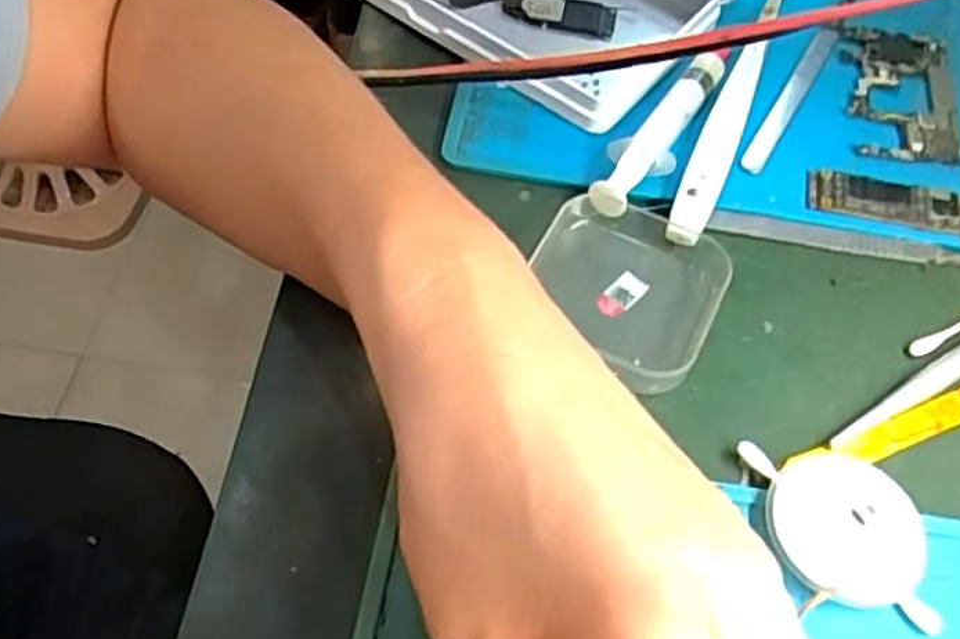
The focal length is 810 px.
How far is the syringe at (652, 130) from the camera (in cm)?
30.5
